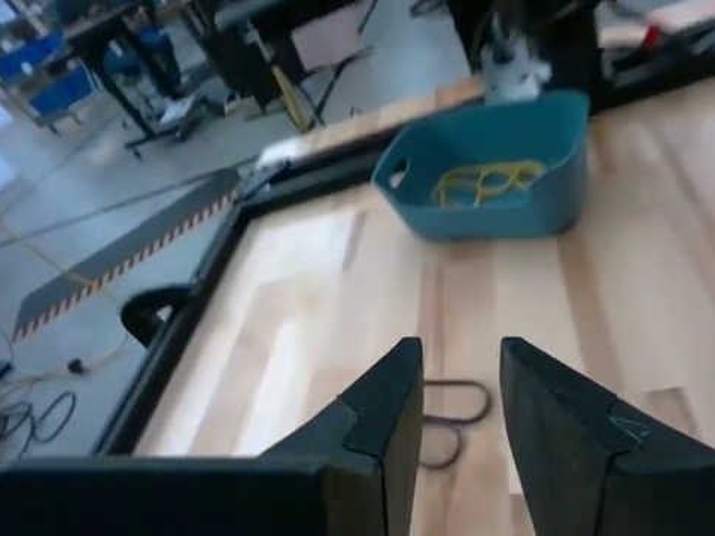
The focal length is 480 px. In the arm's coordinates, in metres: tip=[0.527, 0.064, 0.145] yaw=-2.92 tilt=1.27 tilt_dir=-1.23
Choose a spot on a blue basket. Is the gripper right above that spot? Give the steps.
Blue basket: pixel (489, 166)
Where the gripper would land: below the image
Offset right in the image ~ 0.008 m
Offset up in the image ~ 0.316 m
Image right, in the arm's axes = (cos(yaw), sin(yaw)) = (cos(-2.92), sin(-2.92)) = (-0.976, -0.220)
Image up, in the arm's axes = (-sin(yaw), cos(yaw)) = (0.220, -0.976)
Move = offset right * image right + offset up * image up = 0.008 * (-0.976, -0.220) + 0.316 * (0.220, -0.976) = (0.062, -0.310) m
Goal = tip + move = (0.527, 0.064) + (0.062, -0.310) = (0.589, -0.246) m
Distance to move = sqrt(0.062**2 + (-0.310)**2) = 0.316 m
Lined up (within 0.02 m)? 0.316 >= 0.02, so no
